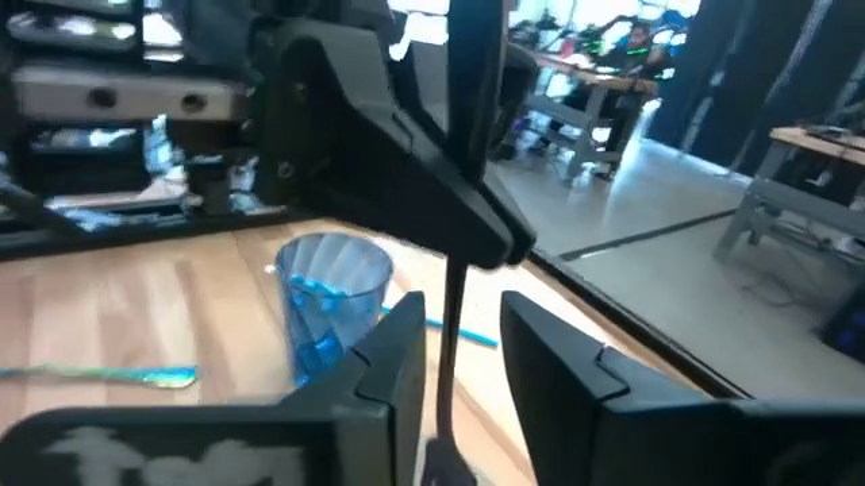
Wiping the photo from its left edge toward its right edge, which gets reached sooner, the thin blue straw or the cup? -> the cup
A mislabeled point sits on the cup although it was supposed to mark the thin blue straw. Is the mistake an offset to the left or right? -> left
